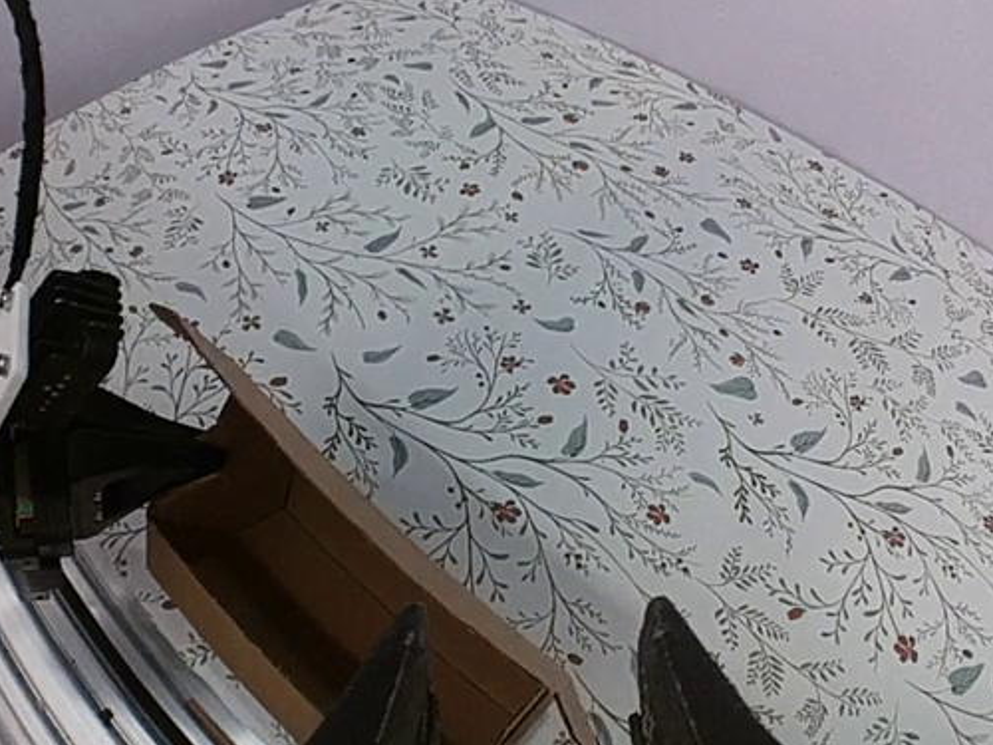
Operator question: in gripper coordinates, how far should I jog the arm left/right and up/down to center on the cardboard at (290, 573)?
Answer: 12.1 cm left; 18.2 cm down
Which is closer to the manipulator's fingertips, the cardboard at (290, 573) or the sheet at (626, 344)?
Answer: the cardboard
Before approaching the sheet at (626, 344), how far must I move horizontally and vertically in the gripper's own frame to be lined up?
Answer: 7.0 cm right; 14.5 cm down
